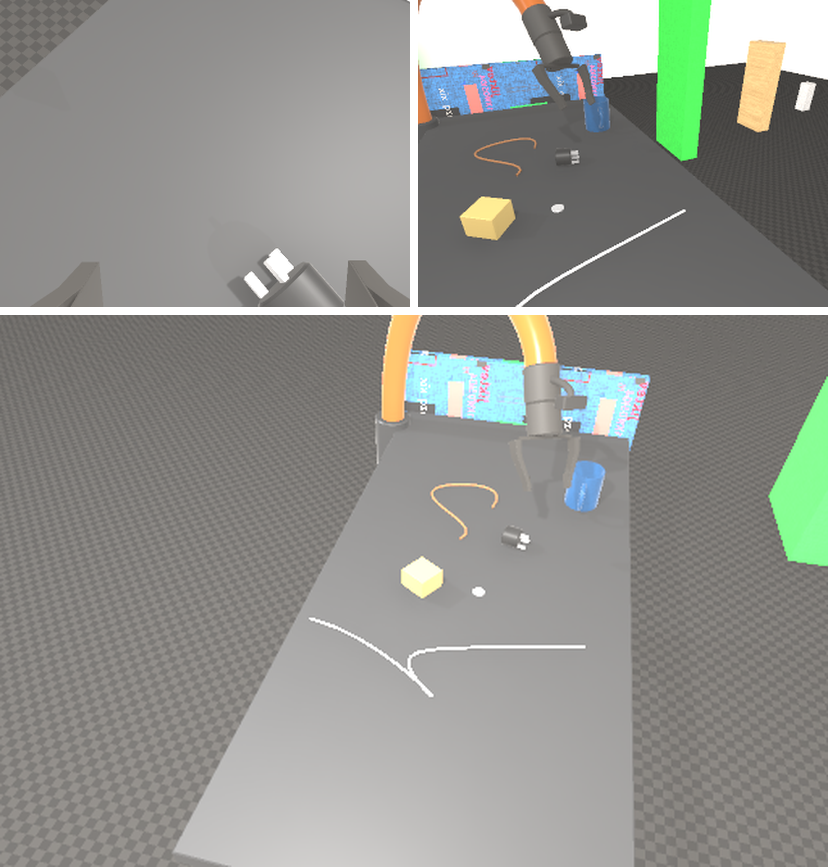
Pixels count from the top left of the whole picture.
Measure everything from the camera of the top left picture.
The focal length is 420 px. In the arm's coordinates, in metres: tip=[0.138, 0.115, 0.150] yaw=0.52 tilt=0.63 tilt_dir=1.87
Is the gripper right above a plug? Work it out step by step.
Plug: at (297, 301)
Spot straight below the gripper: (193, 298)
Offset right in the picture ≈ 0.054 m
Offset up in the picture ≈ -0.003 m
Picture right, in the arm's axes = (cos(yaw), sin(yaw)) = (cos(0.52), sin(0.52)) = (0.868, 0.497)
Picture up, in the arm's axes = (-sin(yaw), cos(yaw)) = (-0.497, 0.868)
Move = offset right × picture right + offset up × picture up = 0.054 × (0.868, 0.497) + (-0.003) × (-0.497, 0.868) = (0.048, 0.024) m
New position = tip + move = (0.138, 0.115) + (0.048, 0.024) = (0.186, 0.139) m
Distance to move = √(0.048² + 0.024²) = 0.054 m
Lined up (within 0.02 m)? 0.054 ≥ 0.02, so no
